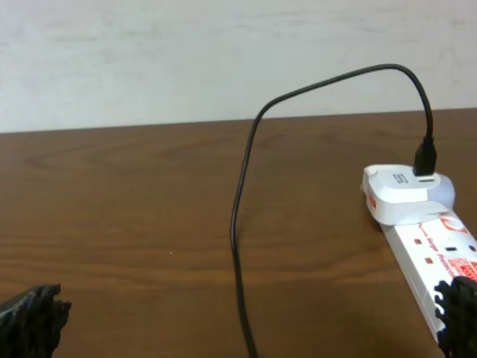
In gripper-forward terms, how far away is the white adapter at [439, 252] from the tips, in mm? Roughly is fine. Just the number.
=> 179
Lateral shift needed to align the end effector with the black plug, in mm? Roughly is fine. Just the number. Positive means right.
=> 157
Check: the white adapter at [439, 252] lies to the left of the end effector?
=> no
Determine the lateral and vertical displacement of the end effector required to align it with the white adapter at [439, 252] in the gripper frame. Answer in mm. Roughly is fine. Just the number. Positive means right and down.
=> (154, 107)
